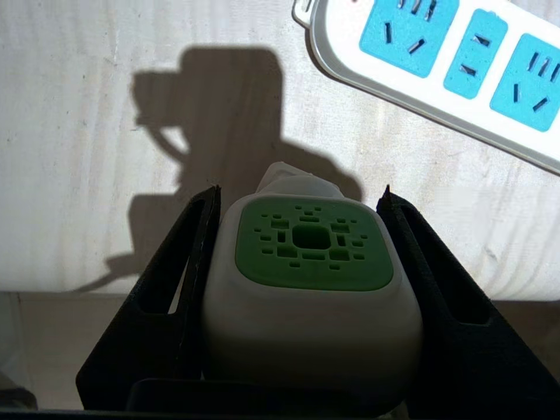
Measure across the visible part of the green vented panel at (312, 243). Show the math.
Physical span ≈ 3.4 cm
Endpoints: (236, 239), (385, 247)
Span in the image = √((385 − 236)² + (247 − 239)²) = 149 px
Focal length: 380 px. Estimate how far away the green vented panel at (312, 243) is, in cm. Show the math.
Depth = focal length × physical span / span in the image = 380 × 3.4 / 149 = 8.7 cm
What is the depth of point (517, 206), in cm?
21.9
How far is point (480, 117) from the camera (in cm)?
17.4
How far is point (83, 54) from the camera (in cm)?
17.5
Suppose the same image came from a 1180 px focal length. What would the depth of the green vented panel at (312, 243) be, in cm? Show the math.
Depth = focal length × physical span / span in the image = 1180 × 3.4 / 149 = 26.9 cm
